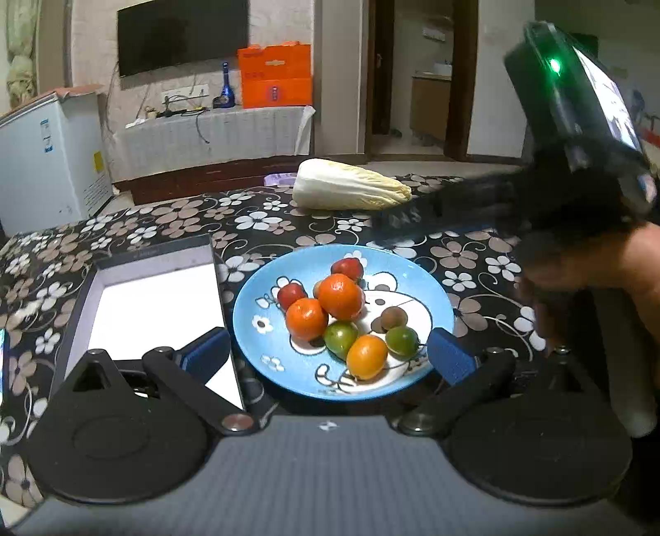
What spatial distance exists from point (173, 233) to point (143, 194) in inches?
62.36

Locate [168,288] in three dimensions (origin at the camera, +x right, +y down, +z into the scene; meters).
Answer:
(-0.198, 0.036, 0.344)

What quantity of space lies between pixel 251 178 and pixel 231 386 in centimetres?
172.6

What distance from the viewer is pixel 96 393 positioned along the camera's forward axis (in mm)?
57

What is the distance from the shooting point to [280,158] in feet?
5.845

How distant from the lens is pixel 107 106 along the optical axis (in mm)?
1585

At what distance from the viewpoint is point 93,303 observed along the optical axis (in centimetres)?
29.4

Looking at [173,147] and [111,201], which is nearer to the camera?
[173,147]

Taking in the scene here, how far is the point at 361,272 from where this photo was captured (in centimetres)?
33.9

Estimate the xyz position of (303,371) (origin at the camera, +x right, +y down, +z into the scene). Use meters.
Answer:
(-0.022, 0.095, 0.249)

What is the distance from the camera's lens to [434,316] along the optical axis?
11.24 inches

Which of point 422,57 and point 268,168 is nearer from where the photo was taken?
point 268,168

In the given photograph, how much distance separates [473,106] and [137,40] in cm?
272.7

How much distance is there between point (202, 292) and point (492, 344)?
325 millimetres

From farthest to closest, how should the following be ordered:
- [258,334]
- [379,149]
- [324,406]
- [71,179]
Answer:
1. [379,149]
2. [71,179]
3. [258,334]
4. [324,406]

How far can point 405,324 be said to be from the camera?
0.277 metres

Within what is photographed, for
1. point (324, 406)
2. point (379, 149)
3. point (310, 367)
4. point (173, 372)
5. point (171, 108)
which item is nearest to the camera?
point (173, 372)

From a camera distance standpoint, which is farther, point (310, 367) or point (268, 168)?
point (268, 168)

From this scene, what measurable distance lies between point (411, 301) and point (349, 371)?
0.110 m

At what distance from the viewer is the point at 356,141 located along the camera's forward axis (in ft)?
7.338

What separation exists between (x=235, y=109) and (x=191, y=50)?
622 mm

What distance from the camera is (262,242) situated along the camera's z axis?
0.436 m

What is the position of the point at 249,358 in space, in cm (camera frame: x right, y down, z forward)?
(-6.2, 7.7, 22.6)
